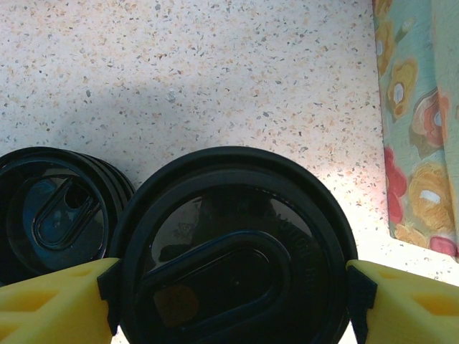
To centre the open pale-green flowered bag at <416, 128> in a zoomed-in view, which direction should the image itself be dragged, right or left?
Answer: left
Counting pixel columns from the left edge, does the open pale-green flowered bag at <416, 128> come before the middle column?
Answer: no
